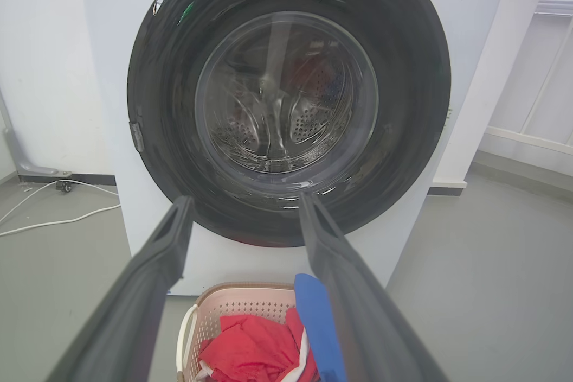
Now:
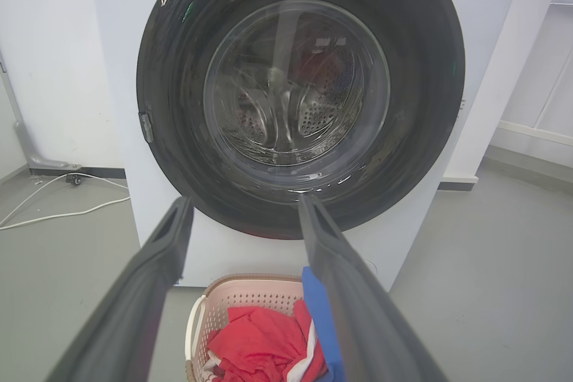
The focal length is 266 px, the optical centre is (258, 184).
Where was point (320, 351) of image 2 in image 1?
[312, 359]
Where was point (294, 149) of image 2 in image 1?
[285, 156]
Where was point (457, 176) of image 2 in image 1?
[446, 181]
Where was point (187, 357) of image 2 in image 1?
[179, 368]
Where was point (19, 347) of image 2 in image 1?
[7, 359]
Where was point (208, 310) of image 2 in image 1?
[200, 319]
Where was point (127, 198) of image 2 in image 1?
[117, 205]
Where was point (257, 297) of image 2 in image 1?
[249, 305]
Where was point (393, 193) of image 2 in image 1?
[383, 201]
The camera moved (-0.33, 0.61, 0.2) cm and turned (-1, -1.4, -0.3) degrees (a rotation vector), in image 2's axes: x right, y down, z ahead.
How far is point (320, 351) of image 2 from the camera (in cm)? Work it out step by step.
Match in image 1: (312, 359)
Lens distortion: small
Without the rotation = (312, 359) rotated by (1, 1.4, 0.3) degrees = (317, 354)
Parallax in x = 317 - 320 = -3 px, too small to triangulate
Depth ≈ 43.6 cm
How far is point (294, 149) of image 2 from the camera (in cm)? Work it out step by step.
Match in image 1: (285, 156)
Lens distortion: small
Without the rotation = (285, 156) rotated by (1, 1.4, 0.3) degrees = (292, 151)
Parallax in x = 292 - 294 = -2 px, too small to triangulate
Depth ≈ 52.3 cm
